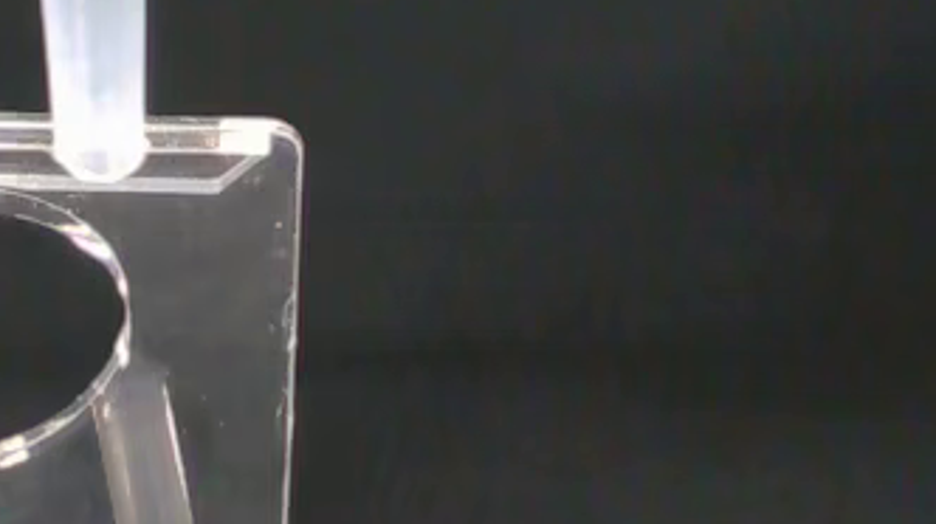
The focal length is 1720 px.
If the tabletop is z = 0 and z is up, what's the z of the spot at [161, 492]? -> 18.9 cm
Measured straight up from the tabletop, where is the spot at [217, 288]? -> 18.9 cm
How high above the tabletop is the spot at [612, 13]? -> 0.0 cm
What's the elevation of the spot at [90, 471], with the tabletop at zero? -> 18.8 cm
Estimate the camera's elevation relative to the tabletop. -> 34.0 cm
